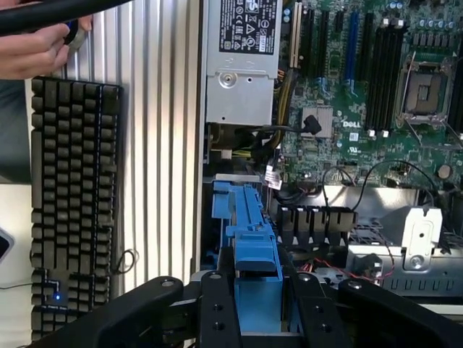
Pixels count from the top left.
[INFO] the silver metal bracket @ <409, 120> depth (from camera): 41.3 centimetres
